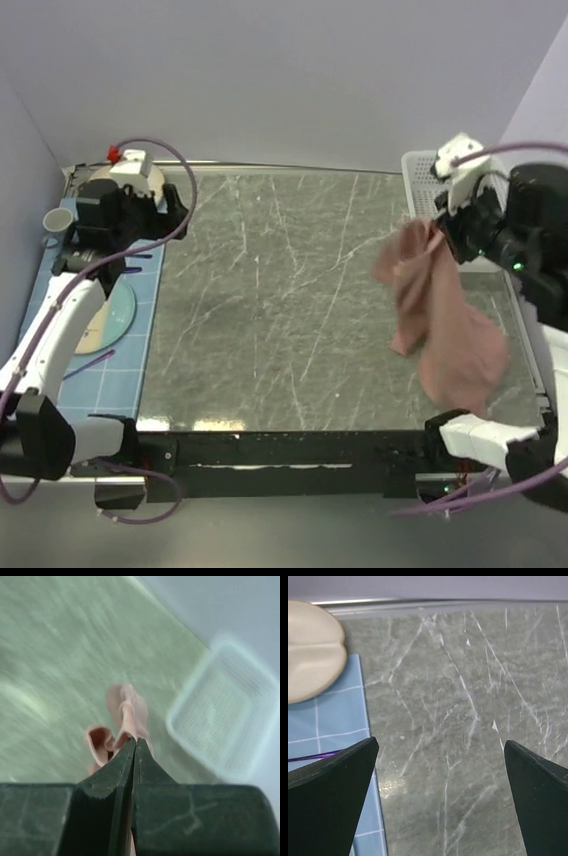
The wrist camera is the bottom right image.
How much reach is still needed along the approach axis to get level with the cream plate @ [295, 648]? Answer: Estimated 26.3 centimeters.
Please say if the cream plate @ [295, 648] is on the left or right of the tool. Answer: I'm going with left.
